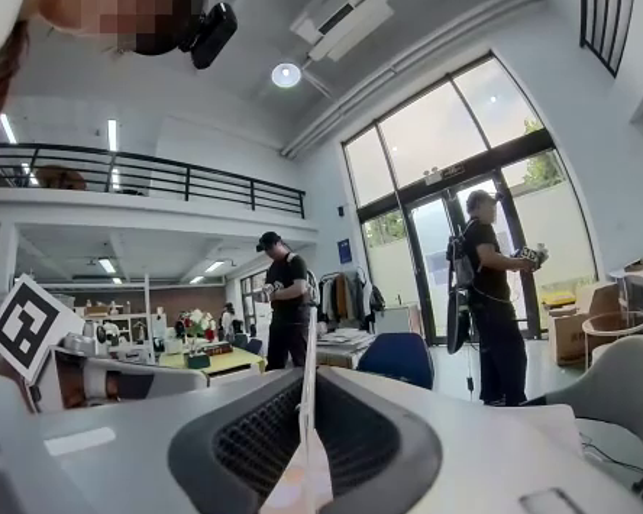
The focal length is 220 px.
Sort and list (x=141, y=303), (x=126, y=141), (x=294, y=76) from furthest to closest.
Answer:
(x=141, y=303)
(x=126, y=141)
(x=294, y=76)

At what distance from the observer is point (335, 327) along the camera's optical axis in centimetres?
374.7

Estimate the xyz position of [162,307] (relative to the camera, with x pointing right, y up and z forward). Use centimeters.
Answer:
(-514.8, -163.1, 604.8)

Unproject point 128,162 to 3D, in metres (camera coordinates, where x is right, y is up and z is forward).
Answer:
(-3.220, 1.604, 2.767)

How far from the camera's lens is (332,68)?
3701 millimetres

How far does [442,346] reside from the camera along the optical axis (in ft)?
10.326

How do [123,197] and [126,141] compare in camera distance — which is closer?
[123,197]

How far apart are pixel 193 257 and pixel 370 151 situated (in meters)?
4.740

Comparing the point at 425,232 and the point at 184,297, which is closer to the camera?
the point at 425,232

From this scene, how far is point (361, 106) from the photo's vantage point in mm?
3908

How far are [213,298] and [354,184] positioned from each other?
235.78 inches

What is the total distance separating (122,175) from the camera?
256.0 centimetres

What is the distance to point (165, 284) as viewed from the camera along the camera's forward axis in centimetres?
627.8

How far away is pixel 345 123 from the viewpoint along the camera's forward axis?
423.6cm

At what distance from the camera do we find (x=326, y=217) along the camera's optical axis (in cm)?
461.1

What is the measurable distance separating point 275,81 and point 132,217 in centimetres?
327.6

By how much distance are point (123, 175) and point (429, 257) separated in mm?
5112

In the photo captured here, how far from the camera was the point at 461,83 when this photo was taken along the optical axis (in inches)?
111.67

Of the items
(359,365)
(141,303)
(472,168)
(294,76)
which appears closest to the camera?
(359,365)

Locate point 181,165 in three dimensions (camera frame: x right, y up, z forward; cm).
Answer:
(-240.8, 159.8, 324.5)

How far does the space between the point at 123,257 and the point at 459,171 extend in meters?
6.673

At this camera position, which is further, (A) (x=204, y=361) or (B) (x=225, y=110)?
(B) (x=225, y=110)

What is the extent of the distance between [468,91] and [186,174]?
16.433 feet
